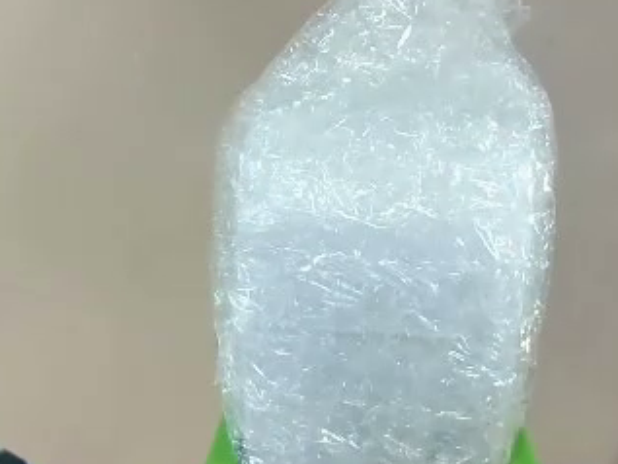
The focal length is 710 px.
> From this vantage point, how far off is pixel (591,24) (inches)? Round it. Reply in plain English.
It's about 16 inches away.
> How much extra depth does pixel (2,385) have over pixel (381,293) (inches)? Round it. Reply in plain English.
Pixel (2,385) is 14 inches farther back.
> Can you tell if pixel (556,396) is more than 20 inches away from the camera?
no
